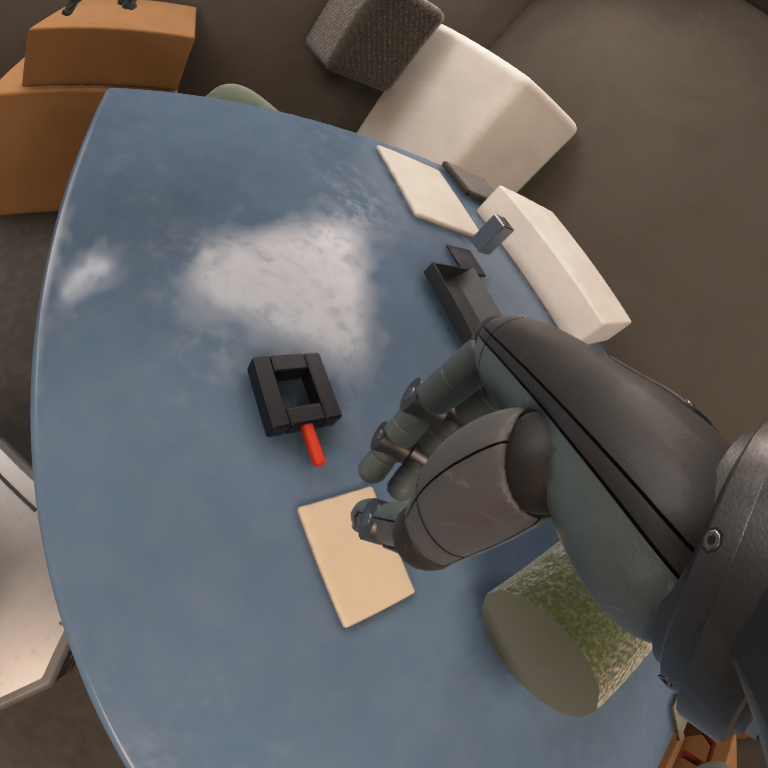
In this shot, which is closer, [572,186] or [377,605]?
[377,605]

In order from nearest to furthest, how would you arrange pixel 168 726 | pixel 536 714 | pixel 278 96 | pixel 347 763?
pixel 168 726 → pixel 347 763 → pixel 536 714 → pixel 278 96

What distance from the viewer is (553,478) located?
2.90 inches

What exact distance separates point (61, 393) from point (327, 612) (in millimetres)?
358

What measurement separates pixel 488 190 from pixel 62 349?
1.416 m

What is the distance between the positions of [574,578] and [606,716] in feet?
1.605

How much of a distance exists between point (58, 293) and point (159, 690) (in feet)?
1.446

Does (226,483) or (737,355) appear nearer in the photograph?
(226,483)

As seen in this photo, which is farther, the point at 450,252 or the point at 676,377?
the point at 676,377

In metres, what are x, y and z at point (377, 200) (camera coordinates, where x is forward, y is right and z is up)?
(0.820, -0.015, 0.431)

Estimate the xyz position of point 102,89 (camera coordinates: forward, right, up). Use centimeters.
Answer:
(73.5, -93.5, 97.9)

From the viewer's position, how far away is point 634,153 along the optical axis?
1.293 metres

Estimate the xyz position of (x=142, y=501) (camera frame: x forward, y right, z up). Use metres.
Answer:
(0.298, -0.229, -0.112)

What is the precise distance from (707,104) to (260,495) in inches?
86.08

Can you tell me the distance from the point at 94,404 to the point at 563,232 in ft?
4.736

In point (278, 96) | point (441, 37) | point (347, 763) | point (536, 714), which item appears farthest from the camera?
point (278, 96)

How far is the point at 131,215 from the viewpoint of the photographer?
0.437 m

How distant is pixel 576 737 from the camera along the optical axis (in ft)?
1.236

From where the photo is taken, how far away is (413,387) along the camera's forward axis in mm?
183

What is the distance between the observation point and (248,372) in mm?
428

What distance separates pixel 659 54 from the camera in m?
1.000

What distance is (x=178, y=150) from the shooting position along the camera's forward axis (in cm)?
55.6

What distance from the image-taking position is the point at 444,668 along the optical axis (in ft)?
1.192
